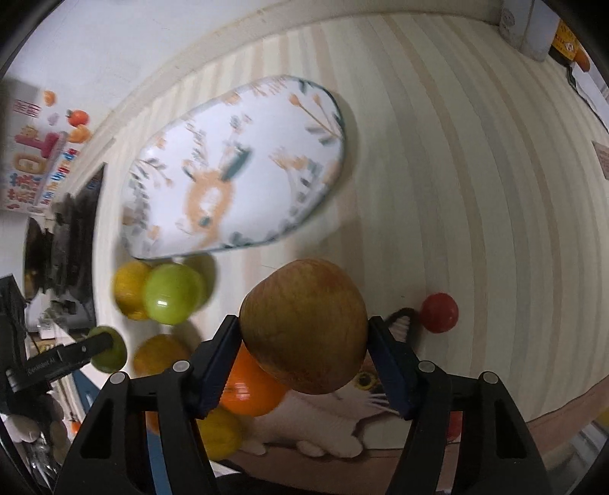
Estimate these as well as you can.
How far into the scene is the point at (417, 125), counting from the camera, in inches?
Around 6.0 inches.
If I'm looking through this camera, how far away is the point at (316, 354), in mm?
Around 88 millimetres.
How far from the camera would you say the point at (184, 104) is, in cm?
Around 25.2 centimetres.
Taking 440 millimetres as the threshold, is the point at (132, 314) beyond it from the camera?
No.
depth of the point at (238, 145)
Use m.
Around 0.199 metres.
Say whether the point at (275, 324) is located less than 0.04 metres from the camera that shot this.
No.
